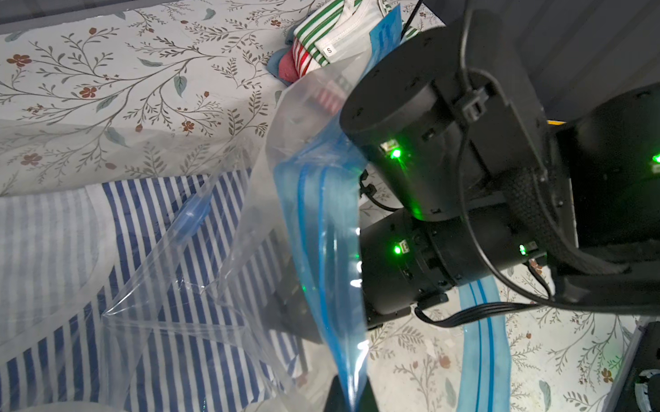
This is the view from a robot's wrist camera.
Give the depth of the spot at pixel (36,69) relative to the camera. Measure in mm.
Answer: 351 mm
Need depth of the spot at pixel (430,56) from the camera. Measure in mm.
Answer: 111 mm
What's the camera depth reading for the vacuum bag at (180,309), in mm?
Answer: 264 mm
